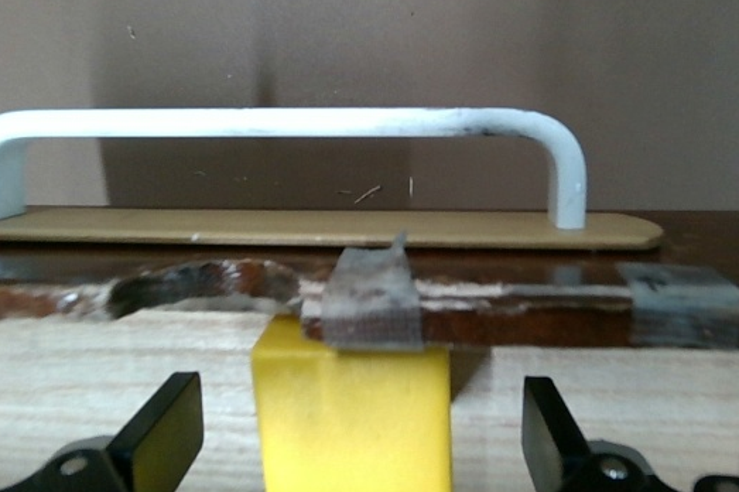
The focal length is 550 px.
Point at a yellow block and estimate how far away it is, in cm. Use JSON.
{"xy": [353, 424], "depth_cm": 13.6}
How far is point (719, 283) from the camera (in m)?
0.103
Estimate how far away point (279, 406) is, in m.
0.137
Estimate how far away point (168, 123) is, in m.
0.141
